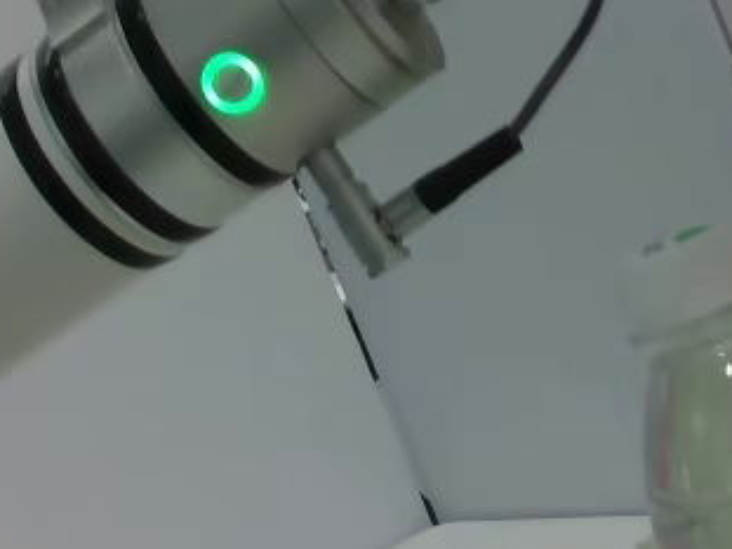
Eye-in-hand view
How far do you reckon the surface at [702, 543] is from the surface at [48, 540], in metres?
0.608 m
Depth reading at the surface at [337, 48], in metres?
0.304 m
Report the depth value at the surface at [180, 140]. Answer in metres.
0.312 m
Would you say the surface at [43, 543] sits under 1.7 m away from the camera?
yes
what depth is the surface at [511, 210] at
Answer in metres.
0.787 m
What's the camera's distance to the surface at [48, 540], in metres?
0.867 m
